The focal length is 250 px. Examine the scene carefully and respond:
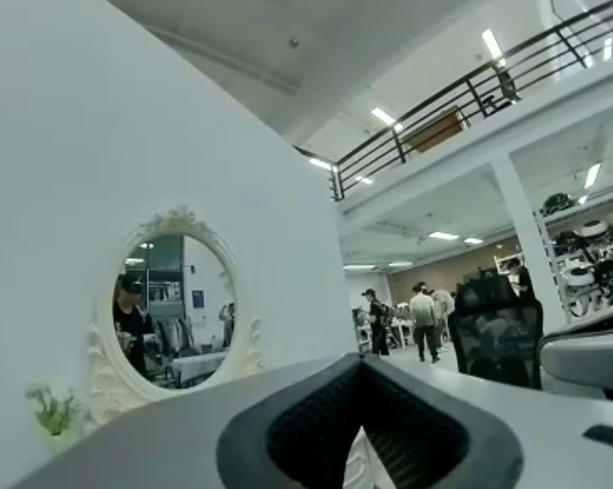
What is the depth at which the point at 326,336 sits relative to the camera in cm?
122.3

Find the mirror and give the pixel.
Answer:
(176, 311)

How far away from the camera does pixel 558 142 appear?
174.9cm

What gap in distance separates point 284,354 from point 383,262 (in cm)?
397.0

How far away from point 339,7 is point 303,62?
4.281 ft

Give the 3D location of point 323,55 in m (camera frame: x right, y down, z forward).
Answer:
(0.205, -3.635, 4.166)

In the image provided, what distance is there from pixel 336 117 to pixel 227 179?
4.813 metres

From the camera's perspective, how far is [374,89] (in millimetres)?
4402

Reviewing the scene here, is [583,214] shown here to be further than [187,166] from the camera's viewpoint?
Yes

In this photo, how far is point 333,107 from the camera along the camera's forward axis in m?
4.731

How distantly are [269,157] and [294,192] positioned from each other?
23.8 centimetres

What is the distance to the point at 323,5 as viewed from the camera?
323.7cm

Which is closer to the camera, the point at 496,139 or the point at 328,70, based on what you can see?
the point at 496,139

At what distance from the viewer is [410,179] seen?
10.078ft

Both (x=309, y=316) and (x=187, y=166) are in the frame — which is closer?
(x=187, y=166)

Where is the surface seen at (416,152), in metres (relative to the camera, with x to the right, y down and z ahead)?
(1.481, -1.272, 3.098)

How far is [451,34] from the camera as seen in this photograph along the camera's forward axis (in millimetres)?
3100

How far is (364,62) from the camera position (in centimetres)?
392.2
